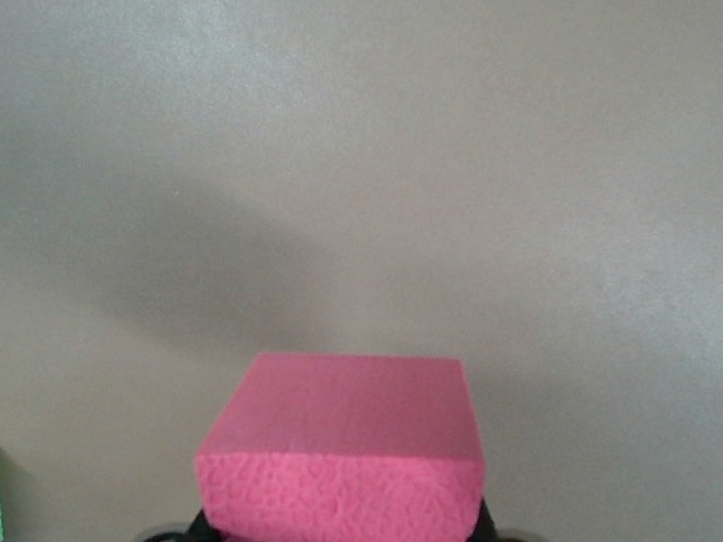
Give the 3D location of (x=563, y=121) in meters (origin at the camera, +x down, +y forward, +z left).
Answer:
(-0.070, 0.275, -0.095)

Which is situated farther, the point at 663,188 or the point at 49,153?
the point at 49,153

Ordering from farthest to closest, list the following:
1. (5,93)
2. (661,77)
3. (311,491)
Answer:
(5,93) > (661,77) > (311,491)

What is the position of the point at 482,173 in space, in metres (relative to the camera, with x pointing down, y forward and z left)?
(-0.047, 0.282, -0.058)

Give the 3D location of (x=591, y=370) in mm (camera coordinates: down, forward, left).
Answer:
(51, 292, -117)

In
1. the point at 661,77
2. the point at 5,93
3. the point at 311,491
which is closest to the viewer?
the point at 311,491

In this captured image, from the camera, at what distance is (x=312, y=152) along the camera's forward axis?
28.8 cm

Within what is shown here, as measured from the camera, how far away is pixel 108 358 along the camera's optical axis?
1.025ft

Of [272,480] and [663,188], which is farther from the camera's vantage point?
[663,188]

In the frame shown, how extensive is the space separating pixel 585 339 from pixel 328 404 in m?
0.195

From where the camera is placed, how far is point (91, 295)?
0.308 meters

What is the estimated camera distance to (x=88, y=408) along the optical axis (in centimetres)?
31.8

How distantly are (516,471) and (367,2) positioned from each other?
24.5 centimetres

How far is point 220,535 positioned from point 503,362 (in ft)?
0.651

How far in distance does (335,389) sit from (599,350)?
194 millimetres

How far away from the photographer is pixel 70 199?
30.1 centimetres

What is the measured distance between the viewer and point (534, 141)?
278mm

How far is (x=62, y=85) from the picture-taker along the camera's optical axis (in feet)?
0.961

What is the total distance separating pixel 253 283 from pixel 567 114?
17.3 centimetres

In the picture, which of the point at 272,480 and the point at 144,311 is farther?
the point at 144,311

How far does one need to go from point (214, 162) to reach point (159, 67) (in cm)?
5.1

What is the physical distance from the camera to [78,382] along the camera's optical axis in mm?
316

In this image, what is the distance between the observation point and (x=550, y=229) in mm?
283
